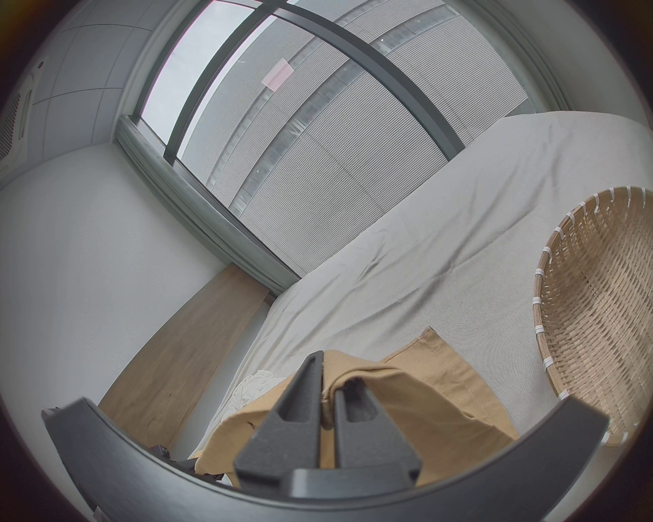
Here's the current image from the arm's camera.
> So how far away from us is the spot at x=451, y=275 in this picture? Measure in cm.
I'd say 30.1 centimeters.
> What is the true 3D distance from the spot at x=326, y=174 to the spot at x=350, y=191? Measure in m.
~0.178 meters
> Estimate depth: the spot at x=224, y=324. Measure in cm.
That's 98.0 centimeters.
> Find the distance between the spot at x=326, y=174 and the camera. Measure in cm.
101.9 centimeters or so.
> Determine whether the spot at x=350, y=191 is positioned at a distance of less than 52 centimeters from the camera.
no
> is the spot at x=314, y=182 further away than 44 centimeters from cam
yes
